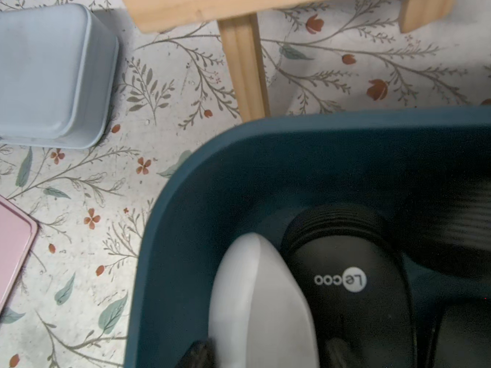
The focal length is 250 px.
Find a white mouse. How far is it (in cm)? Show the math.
Pixel: (256, 290)
Edge pixels: (213, 343), (314, 328)
Apparent size = sqrt((314 - 213)**2 + (343 - 328)**2) = 102 px
True size ~ 3.8 cm
Distance from the camera = focal length * true size / apparent size = 250 * 3.8 / 102 = 9.3 cm
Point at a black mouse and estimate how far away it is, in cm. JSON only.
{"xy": [350, 309], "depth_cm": 10.1}
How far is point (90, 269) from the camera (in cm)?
17.7
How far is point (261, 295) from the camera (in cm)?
8.6
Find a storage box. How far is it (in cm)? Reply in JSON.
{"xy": [177, 237], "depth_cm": 9.8}
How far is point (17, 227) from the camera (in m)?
0.20
